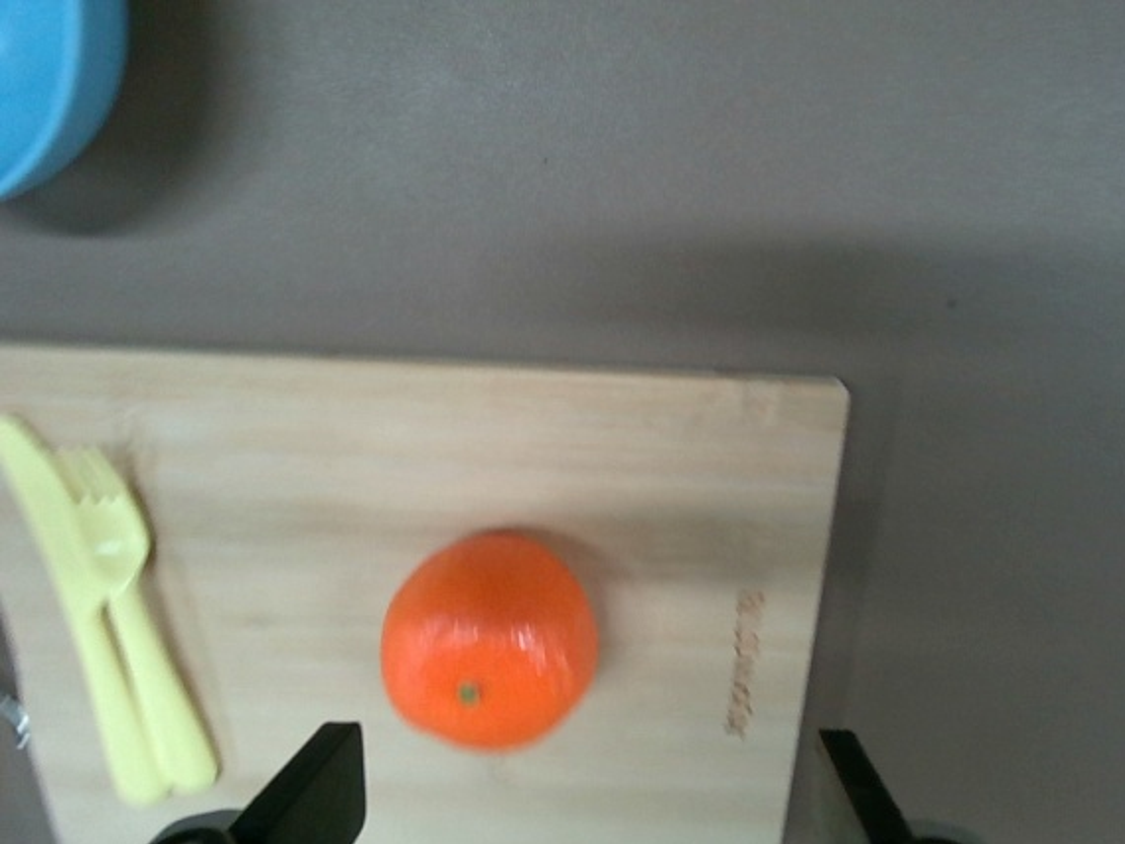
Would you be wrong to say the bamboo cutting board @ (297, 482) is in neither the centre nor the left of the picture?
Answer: yes
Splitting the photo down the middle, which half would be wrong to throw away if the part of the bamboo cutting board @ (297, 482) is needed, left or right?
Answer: left
